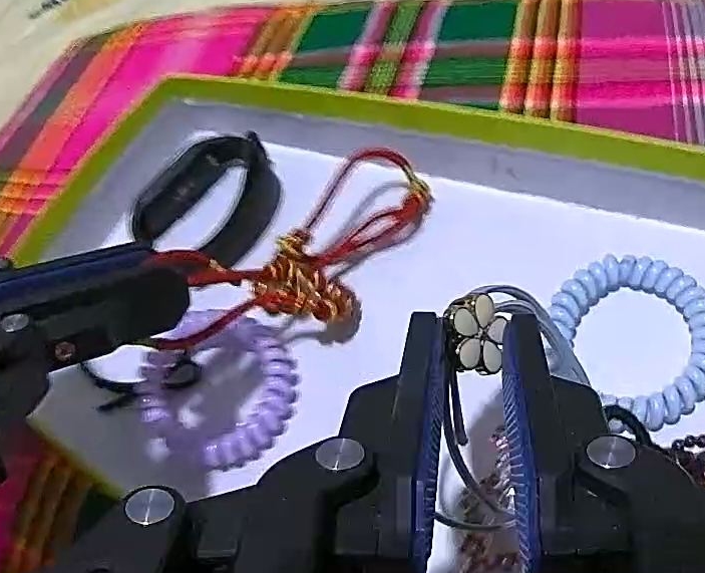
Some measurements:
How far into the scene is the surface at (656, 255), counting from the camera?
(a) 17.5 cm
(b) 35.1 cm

a

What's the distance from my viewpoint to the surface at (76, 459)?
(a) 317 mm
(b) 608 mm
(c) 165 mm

c

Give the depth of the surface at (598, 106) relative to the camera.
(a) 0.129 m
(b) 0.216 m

b

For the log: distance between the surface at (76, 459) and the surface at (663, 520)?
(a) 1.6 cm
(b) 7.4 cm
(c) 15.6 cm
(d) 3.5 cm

c

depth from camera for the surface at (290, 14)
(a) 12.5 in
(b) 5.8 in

a

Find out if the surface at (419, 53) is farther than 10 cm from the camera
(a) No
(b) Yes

b

